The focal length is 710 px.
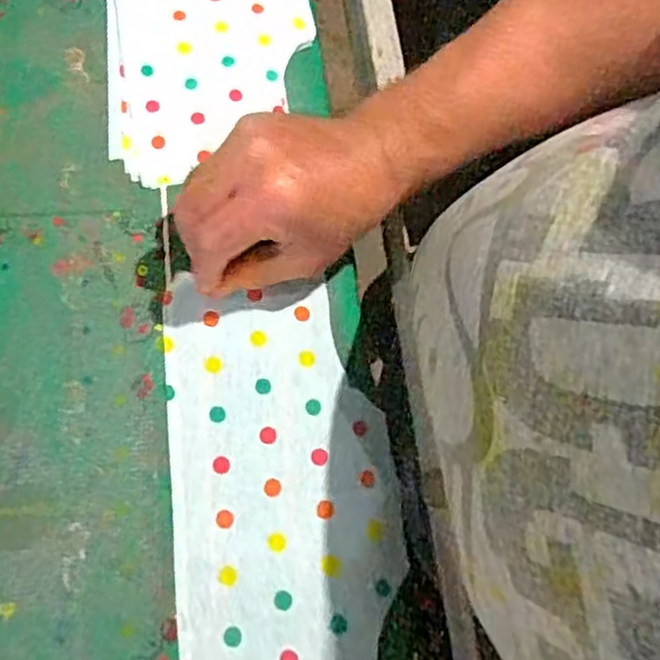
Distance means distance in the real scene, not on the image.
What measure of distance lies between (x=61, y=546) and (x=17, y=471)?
0.152 feet

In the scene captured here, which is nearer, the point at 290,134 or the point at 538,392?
the point at 538,392

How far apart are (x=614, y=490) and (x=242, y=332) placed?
227 millimetres

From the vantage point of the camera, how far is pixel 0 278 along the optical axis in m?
0.406

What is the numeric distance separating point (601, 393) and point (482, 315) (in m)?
0.066

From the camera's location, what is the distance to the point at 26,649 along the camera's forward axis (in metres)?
0.379

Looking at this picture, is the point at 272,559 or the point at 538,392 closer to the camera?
the point at 538,392

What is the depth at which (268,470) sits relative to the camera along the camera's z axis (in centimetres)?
42.1

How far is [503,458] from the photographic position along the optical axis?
309 millimetres

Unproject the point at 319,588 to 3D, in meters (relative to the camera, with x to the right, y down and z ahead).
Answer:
(-0.010, 0.136, 0.417)

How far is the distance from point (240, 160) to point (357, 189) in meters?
0.067

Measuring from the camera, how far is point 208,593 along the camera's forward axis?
40.1 centimetres

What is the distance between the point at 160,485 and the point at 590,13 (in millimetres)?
343

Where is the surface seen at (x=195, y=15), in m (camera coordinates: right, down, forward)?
(-0.096, -0.224, 0.467)

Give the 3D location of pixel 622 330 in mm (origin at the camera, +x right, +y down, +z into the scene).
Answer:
(98, -3, 265)

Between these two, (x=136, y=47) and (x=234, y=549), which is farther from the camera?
(x=136, y=47)

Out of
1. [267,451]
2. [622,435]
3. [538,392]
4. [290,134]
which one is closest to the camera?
[622,435]

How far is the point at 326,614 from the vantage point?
1.362 feet

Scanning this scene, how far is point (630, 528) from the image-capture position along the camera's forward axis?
10.34 inches

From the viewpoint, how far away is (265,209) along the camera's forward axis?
364 mm

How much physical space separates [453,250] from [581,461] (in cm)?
12.7

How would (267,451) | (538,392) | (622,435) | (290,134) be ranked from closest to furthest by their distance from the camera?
(622,435), (538,392), (290,134), (267,451)

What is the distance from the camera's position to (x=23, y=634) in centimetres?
38.0
